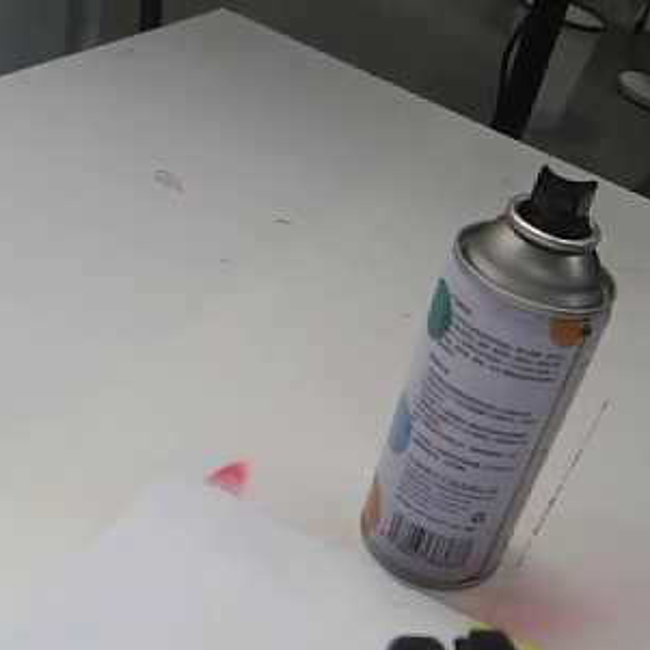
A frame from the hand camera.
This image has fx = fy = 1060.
**What's the depth of the can in this frame in m? Leave out the unit.**
0.35

**Any idea how wide the can is in m? Leave out the unit.**
0.06

